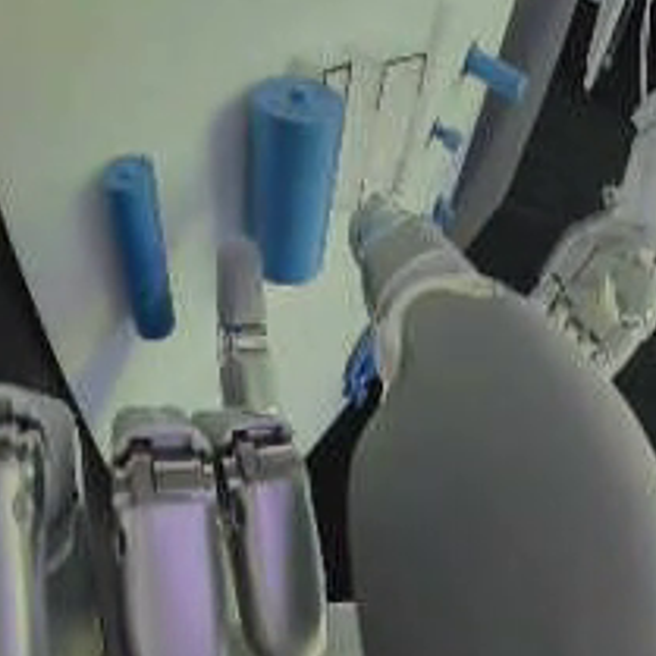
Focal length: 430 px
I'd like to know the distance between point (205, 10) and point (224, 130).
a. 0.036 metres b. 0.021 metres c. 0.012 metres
a. 0.036 metres
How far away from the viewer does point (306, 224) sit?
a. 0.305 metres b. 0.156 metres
b. 0.156 metres
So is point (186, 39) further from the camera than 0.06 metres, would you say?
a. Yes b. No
a. Yes
